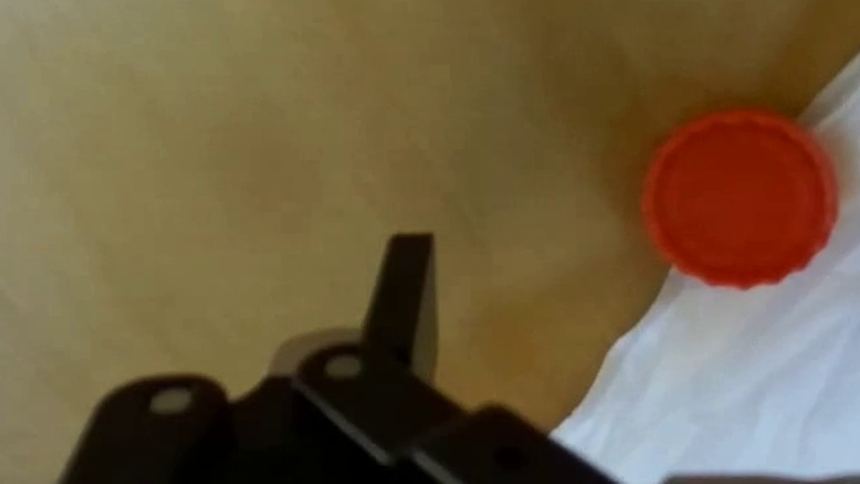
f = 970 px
If the robot kept only the right half of the image, would the red disc still be visible? Return JSON.
Answer:
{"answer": "yes"}
Should someone behind the camera, looking the same way, grab the red disc with their right or left hand to avoid reaching across their body? Return JSON.
Answer:
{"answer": "right"}
